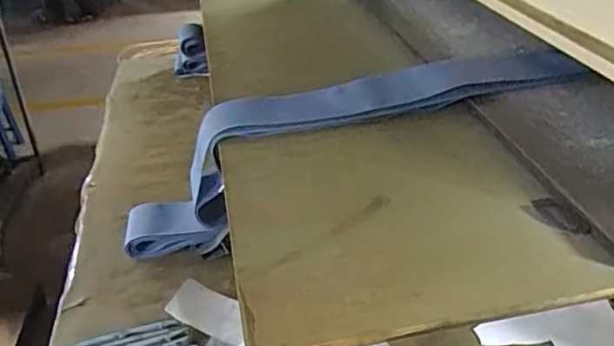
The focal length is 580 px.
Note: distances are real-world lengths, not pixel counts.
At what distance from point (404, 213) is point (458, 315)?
208 millimetres

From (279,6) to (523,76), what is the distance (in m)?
1.110

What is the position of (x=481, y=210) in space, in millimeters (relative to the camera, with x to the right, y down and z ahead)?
(250, 54, 835)

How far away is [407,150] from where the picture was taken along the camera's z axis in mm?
1008

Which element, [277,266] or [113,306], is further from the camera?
[113,306]

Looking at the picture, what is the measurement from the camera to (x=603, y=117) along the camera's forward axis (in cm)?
95.6

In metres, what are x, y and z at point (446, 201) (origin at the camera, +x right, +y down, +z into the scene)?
(0.206, 0.042, 0.860)

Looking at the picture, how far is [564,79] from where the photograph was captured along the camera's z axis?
109.8 centimetres

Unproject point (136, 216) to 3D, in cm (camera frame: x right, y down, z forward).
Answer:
(-36.1, 9.1, 122.9)

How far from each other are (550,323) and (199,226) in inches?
25.90

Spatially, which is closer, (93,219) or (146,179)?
(93,219)

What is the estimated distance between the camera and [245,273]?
711mm

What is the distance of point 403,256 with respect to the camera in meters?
0.712

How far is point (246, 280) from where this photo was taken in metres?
0.703

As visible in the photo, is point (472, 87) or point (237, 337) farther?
point (472, 87)

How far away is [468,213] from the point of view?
833 mm

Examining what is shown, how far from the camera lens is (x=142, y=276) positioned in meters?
1.135

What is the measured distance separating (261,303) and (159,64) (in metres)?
1.924

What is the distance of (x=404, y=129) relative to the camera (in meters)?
1.055

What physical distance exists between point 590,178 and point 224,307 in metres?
0.608

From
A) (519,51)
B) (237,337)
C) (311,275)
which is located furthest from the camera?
(519,51)

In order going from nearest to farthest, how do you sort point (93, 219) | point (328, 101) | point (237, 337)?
point (237, 337), point (328, 101), point (93, 219)

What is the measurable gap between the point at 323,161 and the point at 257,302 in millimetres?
405
